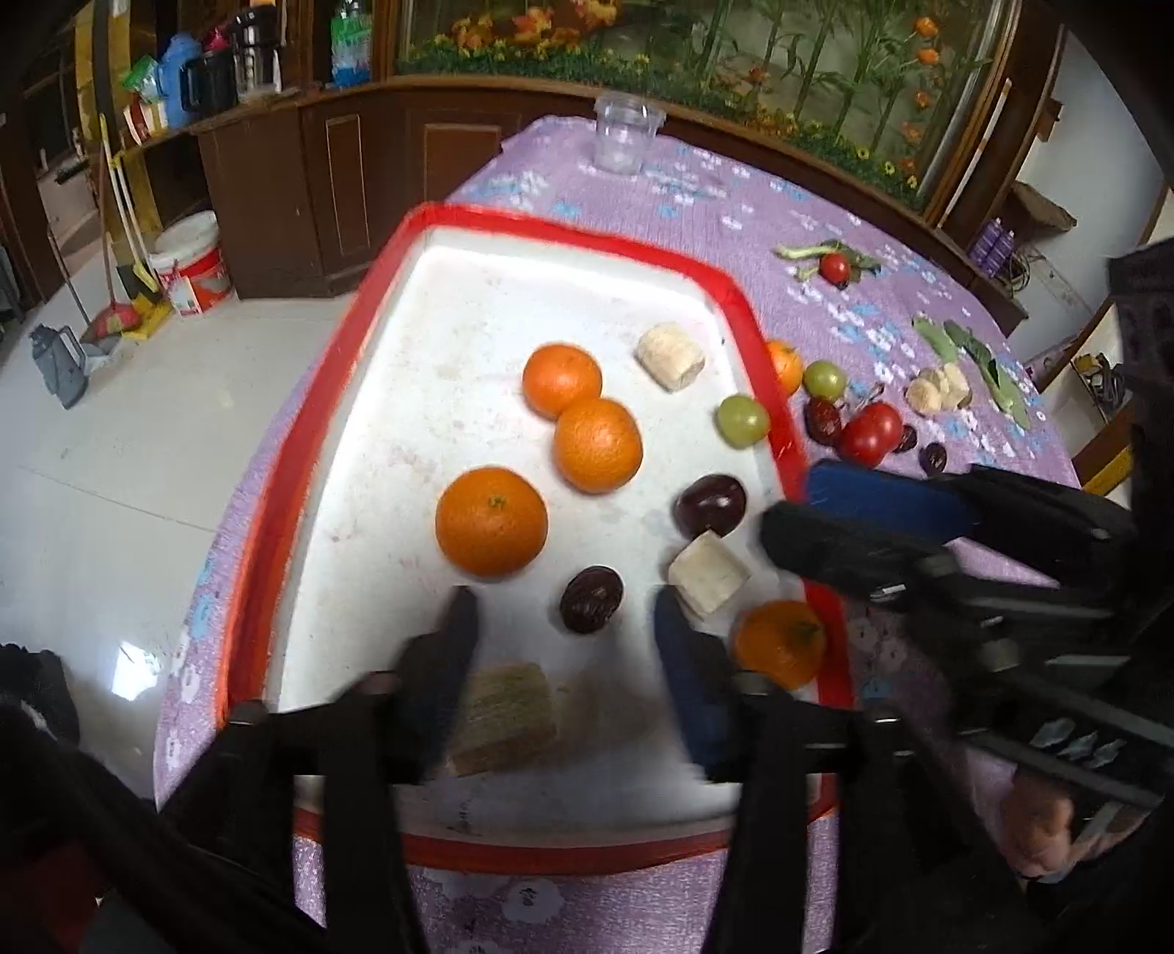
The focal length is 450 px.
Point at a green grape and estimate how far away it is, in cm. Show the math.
Position in the image: (742, 420)
Edges: (725, 397), (757, 443)
Span in pixels = sqrt((757 - 725)^2 + (443 - 397)^2) = 56 px
Actual span ≈ 2.7 cm
Depth = focal length * actual span / span in pixels = 450 * 2.7 / 56 = 21.7 cm
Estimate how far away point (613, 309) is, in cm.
25.0
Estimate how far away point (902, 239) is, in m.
1.067
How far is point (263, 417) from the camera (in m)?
1.062
